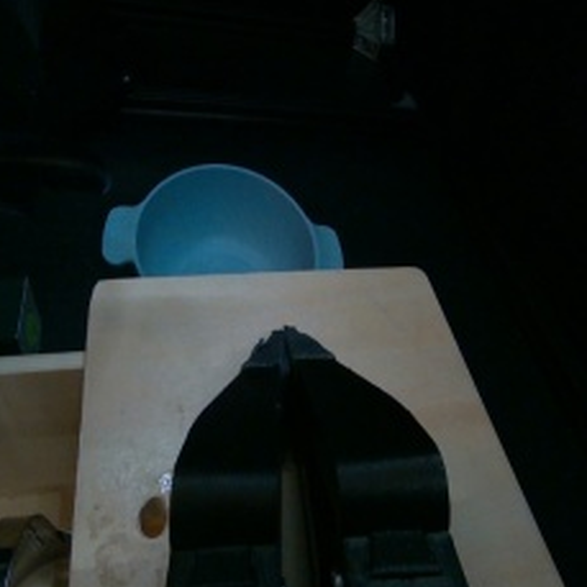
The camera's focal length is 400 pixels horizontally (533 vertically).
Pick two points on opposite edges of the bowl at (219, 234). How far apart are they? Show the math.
Actual size ≈ 14.8 cm
Edge pixels: (107, 224), (304, 215)
Size in pixels = √((304 − 107)² + (224 − 215)²) = 197 px
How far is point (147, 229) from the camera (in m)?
0.288
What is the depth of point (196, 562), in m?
0.069
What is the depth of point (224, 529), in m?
0.070
